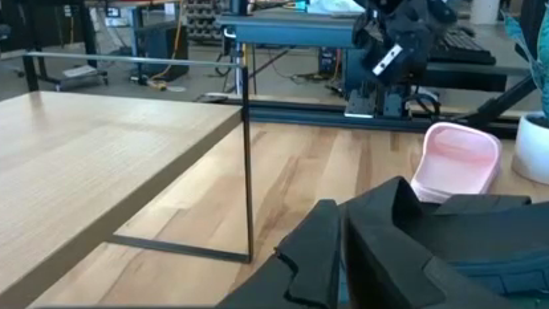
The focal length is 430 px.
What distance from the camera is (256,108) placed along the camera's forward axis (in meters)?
0.762

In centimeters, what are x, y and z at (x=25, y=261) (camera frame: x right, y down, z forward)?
(-9.4, 4.1, 16.9)

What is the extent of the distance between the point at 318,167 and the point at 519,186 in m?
0.258

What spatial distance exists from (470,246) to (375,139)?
1.355 ft

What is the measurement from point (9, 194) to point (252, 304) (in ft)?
0.661

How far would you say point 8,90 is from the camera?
131.10 inches

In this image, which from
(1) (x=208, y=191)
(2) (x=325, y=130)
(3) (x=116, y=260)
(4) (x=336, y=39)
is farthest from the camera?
(4) (x=336, y=39)

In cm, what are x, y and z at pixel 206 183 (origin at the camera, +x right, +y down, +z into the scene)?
(-8.2, 3.5, 53.3)

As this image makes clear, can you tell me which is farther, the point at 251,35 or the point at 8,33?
the point at 8,33

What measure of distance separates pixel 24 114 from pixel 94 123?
63 mm

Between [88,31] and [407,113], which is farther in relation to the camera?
[88,31]

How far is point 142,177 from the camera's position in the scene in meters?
0.236

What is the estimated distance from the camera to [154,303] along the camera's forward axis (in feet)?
1.164

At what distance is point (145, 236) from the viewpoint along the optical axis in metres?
0.444

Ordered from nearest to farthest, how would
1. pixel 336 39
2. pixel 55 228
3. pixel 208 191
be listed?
1. pixel 55 228
2. pixel 208 191
3. pixel 336 39

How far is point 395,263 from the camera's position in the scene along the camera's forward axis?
0.231 feet

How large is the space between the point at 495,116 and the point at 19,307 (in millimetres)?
712

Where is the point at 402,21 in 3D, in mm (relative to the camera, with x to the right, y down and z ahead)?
(161, -166, 522)

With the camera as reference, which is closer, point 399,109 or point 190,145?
point 190,145

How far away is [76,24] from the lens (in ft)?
11.931

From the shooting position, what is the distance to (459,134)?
488mm

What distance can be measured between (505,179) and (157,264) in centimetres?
43.9

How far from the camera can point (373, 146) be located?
0.650m
